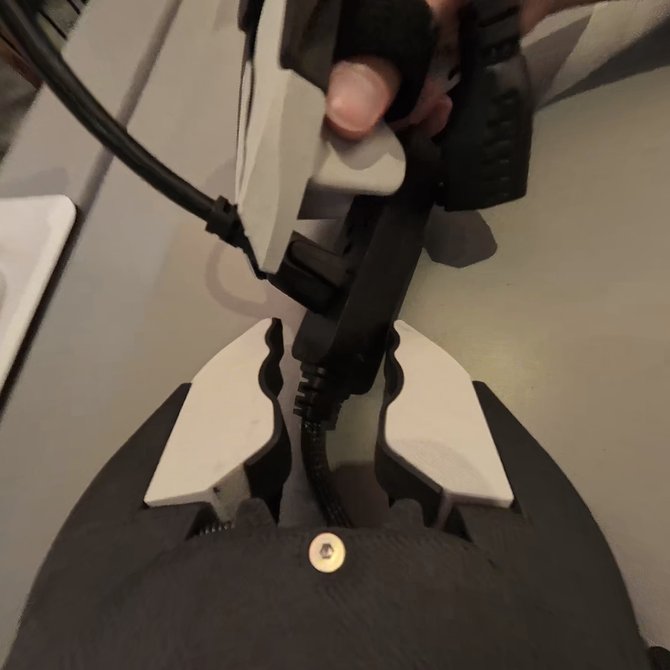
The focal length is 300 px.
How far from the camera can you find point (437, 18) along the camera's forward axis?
0.10 metres

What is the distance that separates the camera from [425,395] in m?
0.09

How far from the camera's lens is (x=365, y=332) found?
0.13 metres

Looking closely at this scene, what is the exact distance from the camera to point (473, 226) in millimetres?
157

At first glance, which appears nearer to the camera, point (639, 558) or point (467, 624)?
point (467, 624)

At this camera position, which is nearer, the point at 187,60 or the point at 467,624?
the point at 467,624

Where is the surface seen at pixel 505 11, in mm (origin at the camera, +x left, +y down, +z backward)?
(-52, -98, -94)

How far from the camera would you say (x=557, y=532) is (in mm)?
55

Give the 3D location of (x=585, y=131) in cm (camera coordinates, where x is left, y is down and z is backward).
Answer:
(-12.6, -10.2, -15.4)

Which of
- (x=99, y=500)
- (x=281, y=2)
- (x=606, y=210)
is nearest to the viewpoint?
(x=99, y=500)

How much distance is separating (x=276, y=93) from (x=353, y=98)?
2.4 cm

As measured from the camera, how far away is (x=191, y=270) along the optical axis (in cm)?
20.6

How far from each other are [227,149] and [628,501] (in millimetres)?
302

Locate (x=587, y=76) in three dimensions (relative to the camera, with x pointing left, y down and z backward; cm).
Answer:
(-13.4, -13.7, -16.3)

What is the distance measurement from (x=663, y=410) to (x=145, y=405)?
0.823 feet

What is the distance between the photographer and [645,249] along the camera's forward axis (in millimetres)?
130

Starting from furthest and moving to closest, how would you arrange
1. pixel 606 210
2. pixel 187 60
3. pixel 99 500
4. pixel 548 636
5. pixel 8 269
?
pixel 187 60 > pixel 8 269 > pixel 606 210 > pixel 99 500 > pixel 548 636

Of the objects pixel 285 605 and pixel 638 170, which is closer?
pixel 285 605

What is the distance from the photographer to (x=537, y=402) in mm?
125

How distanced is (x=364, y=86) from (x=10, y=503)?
302 mm

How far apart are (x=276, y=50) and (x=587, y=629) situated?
13.9 cm

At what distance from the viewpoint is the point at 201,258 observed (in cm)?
20.7

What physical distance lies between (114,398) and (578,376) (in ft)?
0.83
